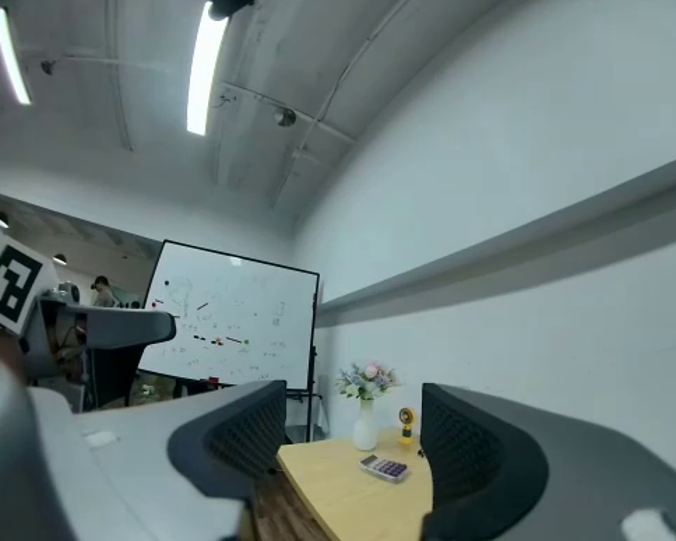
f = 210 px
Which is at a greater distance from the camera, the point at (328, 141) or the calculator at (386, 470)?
the point at (328, 141)
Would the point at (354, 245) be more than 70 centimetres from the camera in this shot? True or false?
true
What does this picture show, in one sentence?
It shows a gripper's view of a room with a small wooden tabletop, a few objects on it, and a large board standing behind.
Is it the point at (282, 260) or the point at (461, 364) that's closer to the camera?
the point at (461, 364)
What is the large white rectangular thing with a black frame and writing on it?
A whiteboard
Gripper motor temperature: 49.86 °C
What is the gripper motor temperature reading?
The gripper motor temperature is 49.86 °C.
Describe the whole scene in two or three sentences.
A gripper's two dark, textured fingers reach toward a light wooden tabletop holding a white vase of flowers, a calculator and a small yellow object. Behind it, a large whiteboard with writing and markers stands near a plain white wall. Bright strip lights hang from the ceiling, and a person is visible in the background on the left.
